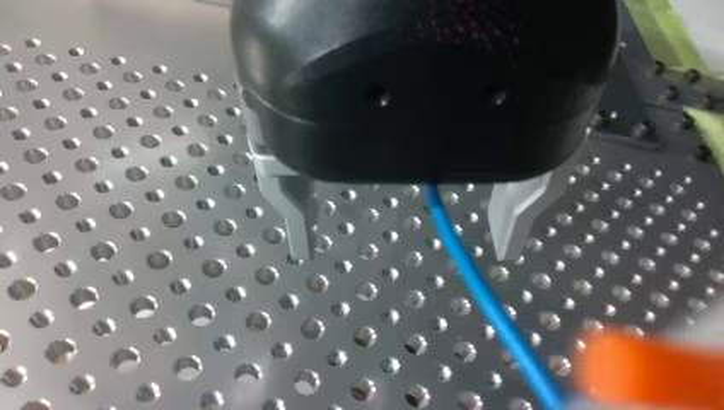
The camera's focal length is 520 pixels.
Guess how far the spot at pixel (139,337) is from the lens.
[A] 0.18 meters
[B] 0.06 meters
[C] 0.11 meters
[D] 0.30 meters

A

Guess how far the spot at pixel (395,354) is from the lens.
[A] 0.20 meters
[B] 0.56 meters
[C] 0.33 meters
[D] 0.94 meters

A

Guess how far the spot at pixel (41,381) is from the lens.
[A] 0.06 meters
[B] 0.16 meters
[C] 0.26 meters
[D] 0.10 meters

B

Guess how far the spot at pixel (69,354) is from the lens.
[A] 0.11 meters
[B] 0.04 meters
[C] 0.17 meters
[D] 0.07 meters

C

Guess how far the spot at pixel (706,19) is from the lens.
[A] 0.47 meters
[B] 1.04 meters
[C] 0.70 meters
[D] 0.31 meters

A

